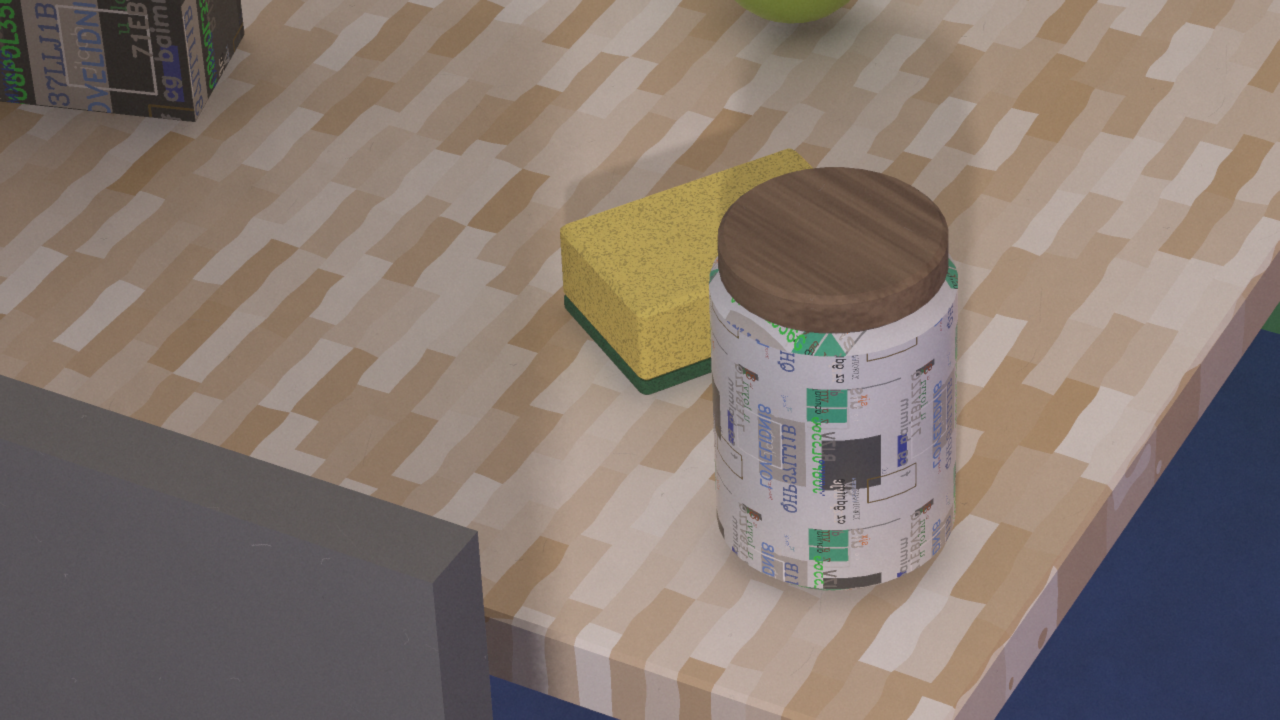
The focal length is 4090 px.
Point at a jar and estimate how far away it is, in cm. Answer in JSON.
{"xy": [834, 378], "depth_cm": 128.6}
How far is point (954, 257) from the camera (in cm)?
149.2
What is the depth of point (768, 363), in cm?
129.1
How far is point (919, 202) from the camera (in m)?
1.310
